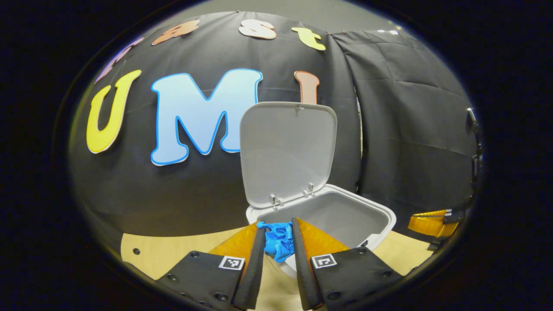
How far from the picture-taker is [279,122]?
223 mm

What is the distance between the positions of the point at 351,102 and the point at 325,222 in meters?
0.75

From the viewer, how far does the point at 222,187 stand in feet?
1.43

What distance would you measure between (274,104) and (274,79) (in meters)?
0.37

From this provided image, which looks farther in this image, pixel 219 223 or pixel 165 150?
pixel 219 223

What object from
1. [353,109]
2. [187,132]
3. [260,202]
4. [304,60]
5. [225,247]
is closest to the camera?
[225,247]

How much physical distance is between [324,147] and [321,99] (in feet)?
1.42

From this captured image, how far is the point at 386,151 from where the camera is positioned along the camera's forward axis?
0.57 meters

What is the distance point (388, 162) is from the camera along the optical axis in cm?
57.0

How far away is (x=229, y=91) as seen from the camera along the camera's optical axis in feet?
1.26

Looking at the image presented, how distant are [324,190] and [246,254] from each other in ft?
0.84

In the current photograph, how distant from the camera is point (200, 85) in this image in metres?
0.33

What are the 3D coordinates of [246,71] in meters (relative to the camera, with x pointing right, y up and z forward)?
(-0.112, 0.364, 0.397)

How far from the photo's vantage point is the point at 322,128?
0.27m

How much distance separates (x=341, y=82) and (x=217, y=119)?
69.6cm

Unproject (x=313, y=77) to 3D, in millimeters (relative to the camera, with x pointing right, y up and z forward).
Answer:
(176, 448, 546)

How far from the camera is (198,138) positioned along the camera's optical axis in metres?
0.37

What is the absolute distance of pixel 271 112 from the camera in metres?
0.21

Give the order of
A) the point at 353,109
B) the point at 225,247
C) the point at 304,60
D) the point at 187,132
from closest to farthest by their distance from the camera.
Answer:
the point at 225,247, the point at 187,132, the point at 304,60, the point at 353,109

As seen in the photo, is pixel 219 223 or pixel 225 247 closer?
pixel 225 247

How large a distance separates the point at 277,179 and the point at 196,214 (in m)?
0.38

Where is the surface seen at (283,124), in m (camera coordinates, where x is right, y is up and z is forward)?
(0.010, 0.067, 0.227)
